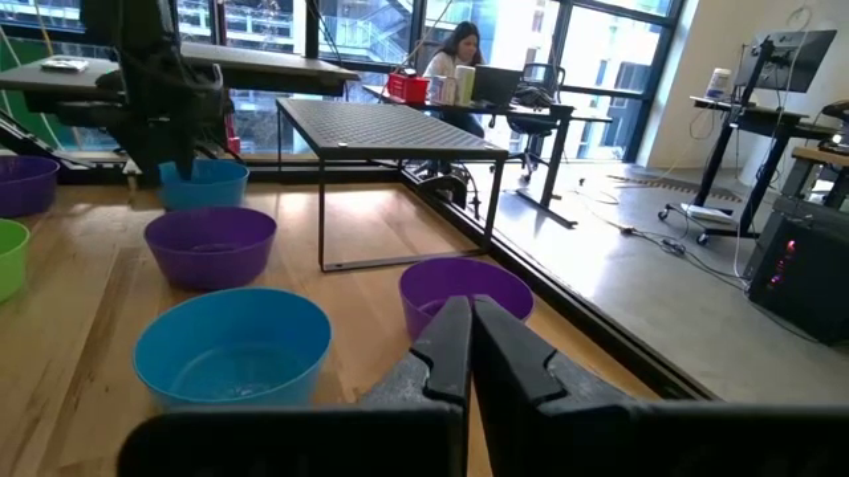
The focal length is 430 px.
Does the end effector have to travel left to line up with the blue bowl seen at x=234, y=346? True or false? true
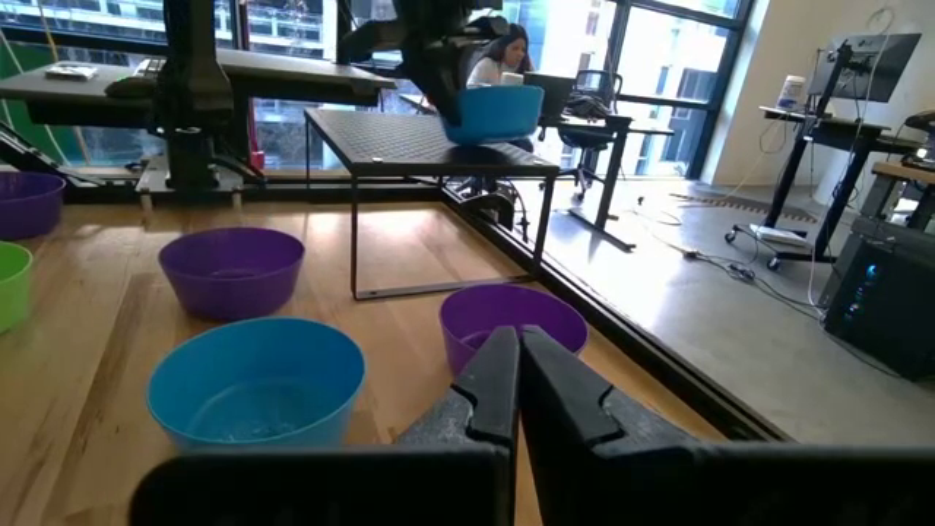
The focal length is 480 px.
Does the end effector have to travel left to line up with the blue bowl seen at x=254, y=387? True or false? true
